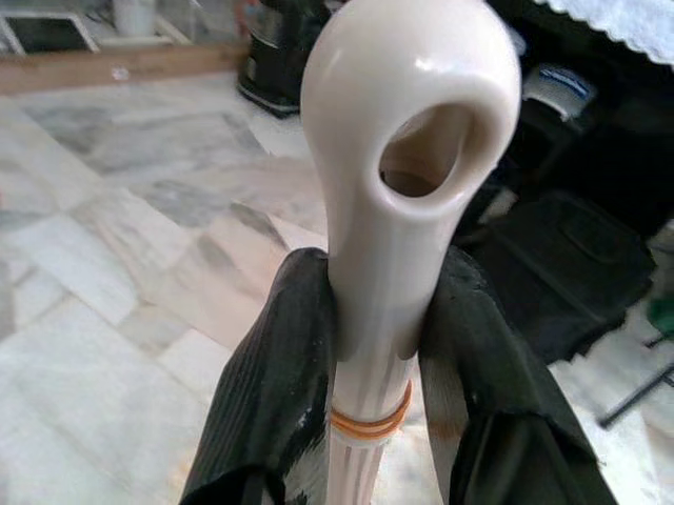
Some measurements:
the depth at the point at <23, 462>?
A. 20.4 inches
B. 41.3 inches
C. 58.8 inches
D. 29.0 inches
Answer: D. 29.0 inches
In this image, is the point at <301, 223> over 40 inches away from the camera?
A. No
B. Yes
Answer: B. Yes
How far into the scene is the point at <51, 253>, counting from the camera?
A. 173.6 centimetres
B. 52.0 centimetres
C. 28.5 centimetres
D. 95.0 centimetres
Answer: D. 95.0 centimetres
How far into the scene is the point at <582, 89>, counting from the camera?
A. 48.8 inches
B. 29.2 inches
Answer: A. 48.8 inches
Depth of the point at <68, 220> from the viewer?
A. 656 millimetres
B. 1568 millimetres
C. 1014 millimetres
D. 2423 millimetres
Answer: C. 1014 millimetres
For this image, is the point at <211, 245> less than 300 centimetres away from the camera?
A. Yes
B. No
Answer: A. Yes
